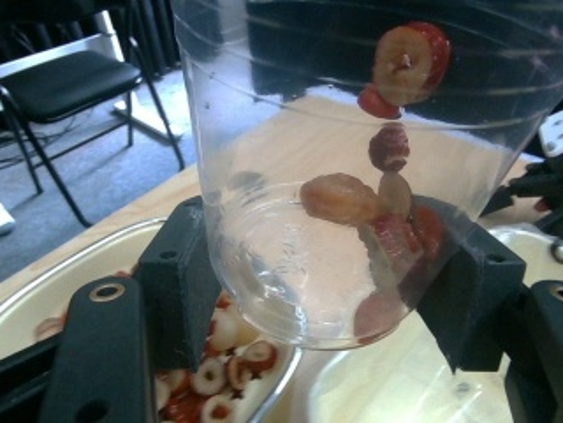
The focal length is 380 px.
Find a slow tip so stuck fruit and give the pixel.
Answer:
(393, 238)

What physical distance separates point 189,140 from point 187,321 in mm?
1682

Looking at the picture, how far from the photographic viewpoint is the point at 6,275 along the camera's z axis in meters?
1.169

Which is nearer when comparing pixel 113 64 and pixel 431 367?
pixel 431 367

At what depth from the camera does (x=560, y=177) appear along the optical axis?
1.092 ft

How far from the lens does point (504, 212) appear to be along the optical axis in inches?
16.27

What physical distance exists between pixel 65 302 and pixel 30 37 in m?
1.893

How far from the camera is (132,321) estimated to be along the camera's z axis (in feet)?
0.204

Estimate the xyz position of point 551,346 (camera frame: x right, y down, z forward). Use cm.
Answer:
(4.3, 2.1, 6.0)

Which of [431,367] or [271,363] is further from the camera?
[431,367]

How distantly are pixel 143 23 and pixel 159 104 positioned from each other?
932 millimetres

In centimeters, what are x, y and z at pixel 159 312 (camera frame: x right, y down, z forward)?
(-2.5, 2.1, 7.8)

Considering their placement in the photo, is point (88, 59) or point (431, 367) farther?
point (88, 59)

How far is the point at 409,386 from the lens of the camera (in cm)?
27.3

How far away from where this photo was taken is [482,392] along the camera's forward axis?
26.6 cm

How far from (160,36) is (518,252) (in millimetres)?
2282

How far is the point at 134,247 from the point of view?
23.2cm

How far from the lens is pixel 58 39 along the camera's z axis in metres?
1.724
